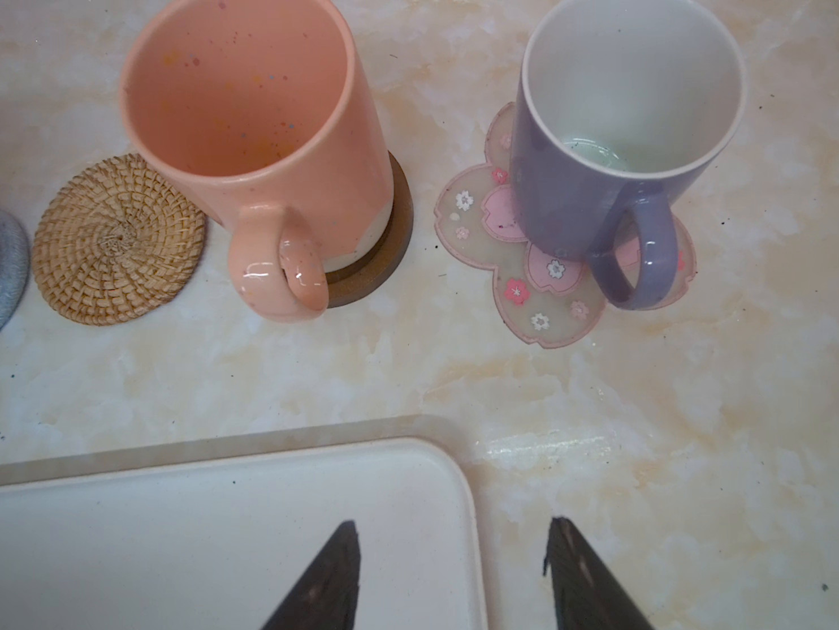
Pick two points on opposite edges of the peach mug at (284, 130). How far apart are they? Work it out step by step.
Actual span ≈ 7.8 cm
Endpoints: (189, 198), (364, 74)
Apparent span = √((364 − 189)² + (198 − 74)²) = 214 px
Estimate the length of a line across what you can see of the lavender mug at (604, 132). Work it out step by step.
Actual span ≈ 7.4 cm
Endpoints: (517, 96), (701, 172)
Apparent span = √((701 − 517)² + (172 − 96)²) = 199 px
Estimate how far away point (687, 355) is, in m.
0.21
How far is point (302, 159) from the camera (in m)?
0.14
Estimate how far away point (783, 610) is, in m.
0.18
